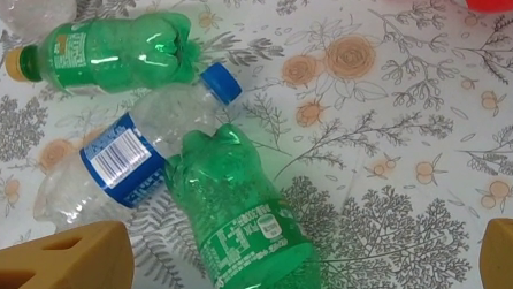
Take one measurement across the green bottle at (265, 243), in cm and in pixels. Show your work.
True size ≈ 5.5 cm
Endpoints: (208, 270), (298, 228)
Size in pixels = √((298 − 208)² + (270 − 228)²) = 99 px
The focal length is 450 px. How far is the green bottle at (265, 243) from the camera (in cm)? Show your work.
Distance from the camera = focal length × true size ÷ size in pixels = 450 × 5.5 ÷ 99 = 25.0 cm
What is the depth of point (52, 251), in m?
0.076
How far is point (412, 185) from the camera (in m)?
0.302
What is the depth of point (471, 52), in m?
0.337
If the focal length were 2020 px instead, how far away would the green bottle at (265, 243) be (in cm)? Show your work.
Distance from the camera = focal length × true size ÷ size in pixels = 2020 × 5.5 ÷ 99 = 112.2 cm
